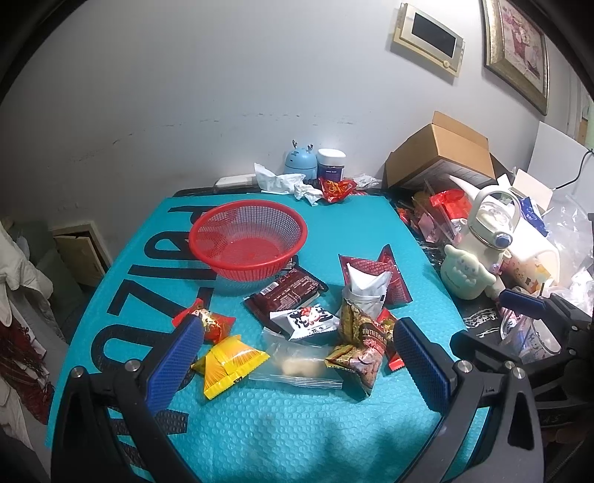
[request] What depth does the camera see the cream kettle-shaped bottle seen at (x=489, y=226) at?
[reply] 238 millimeters
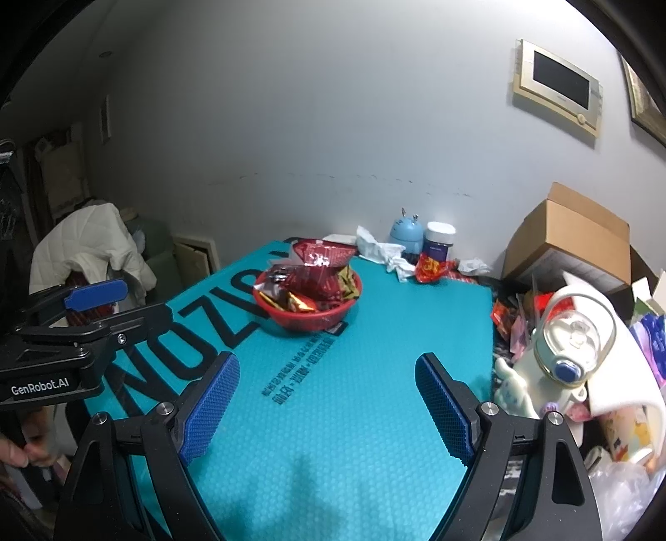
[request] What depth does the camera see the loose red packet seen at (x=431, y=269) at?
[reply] 509 millimeters
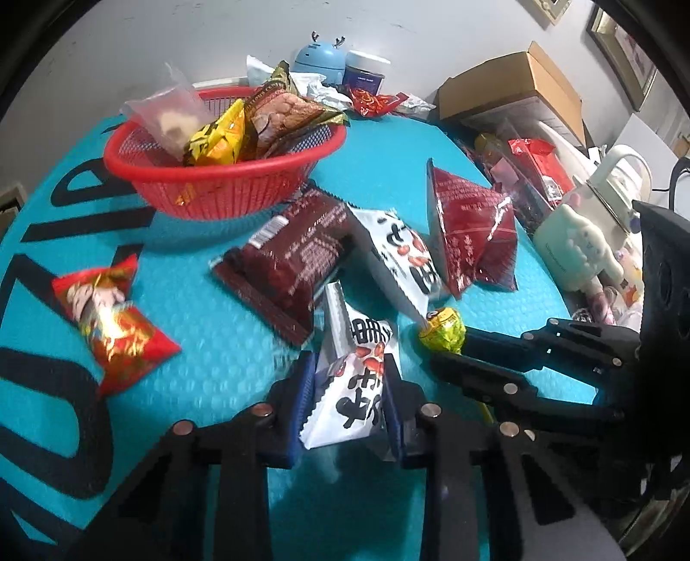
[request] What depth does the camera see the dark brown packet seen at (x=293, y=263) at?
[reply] 130 millimeters
